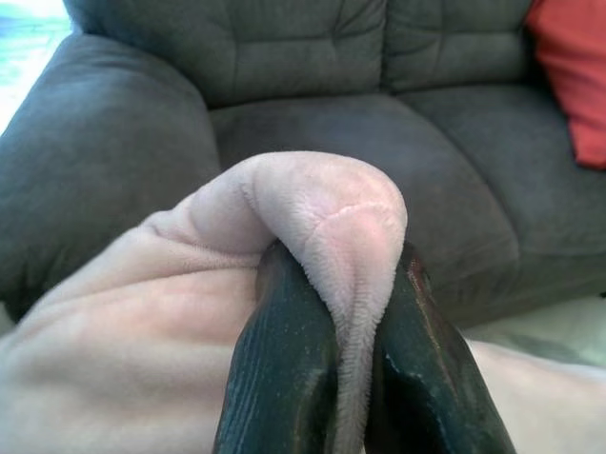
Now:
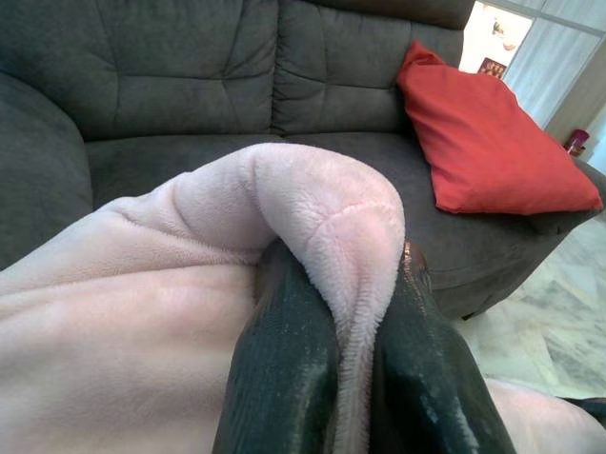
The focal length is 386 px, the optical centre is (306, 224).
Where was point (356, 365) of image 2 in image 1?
moved
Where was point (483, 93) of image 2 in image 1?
out of view
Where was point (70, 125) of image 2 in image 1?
[196, 94]
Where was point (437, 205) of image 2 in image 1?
[578, 160]
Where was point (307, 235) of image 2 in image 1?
moved
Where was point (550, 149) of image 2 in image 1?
out of view
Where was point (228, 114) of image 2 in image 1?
[338, 74]
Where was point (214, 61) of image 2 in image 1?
[325, 19]
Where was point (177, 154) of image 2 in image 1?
[291, 116]
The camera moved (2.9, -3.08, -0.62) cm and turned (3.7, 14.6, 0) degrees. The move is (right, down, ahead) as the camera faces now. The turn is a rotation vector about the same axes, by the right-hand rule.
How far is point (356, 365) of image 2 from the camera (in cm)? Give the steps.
Match in image 1: it moved, so can't triangulate
Depth ≈ 6.0 cm
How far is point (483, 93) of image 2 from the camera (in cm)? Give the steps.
Match in image 1: out of view, so can't triangulate
Depth ≈ 108.2 cm
